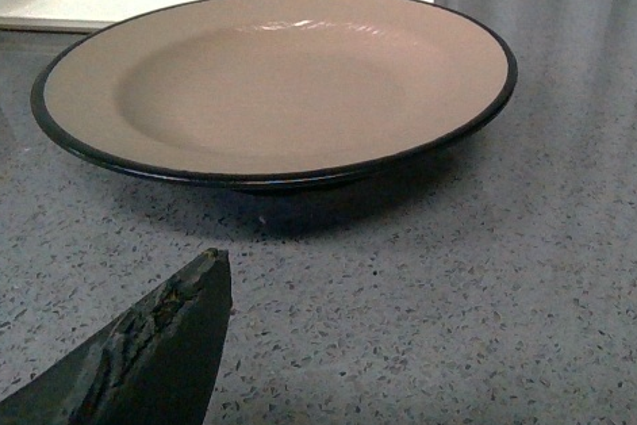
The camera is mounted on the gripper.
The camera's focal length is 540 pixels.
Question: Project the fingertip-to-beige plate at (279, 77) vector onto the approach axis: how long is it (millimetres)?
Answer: 211 millimeters.

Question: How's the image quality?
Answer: Somewhat grainy and dim

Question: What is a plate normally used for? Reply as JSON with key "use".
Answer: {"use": "serving or holding food"}

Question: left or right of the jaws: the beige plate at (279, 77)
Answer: Left.

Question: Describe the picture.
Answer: A beige plate with a dark rim sits on a speckled grey surface, with a dark, worn gripper finger at the lower left and part of a pale object behind the plate.

